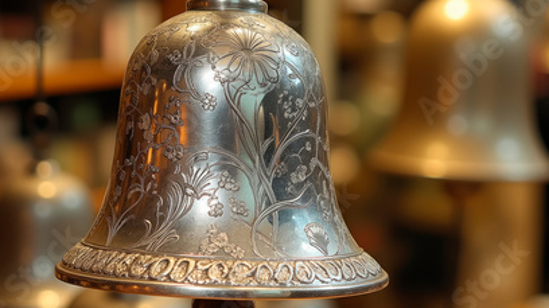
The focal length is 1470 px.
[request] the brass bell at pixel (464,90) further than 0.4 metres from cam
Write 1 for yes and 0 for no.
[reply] 1
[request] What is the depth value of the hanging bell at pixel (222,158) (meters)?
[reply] 0.457
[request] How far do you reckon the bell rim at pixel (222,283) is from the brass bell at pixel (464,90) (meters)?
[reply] 0.372
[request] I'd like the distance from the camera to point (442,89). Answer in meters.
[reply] 0.779
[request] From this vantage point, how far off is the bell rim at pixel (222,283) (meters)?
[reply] 0.434
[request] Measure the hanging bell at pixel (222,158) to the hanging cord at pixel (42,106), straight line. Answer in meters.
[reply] 0.216
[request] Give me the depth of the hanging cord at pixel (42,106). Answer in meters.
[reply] 0.656
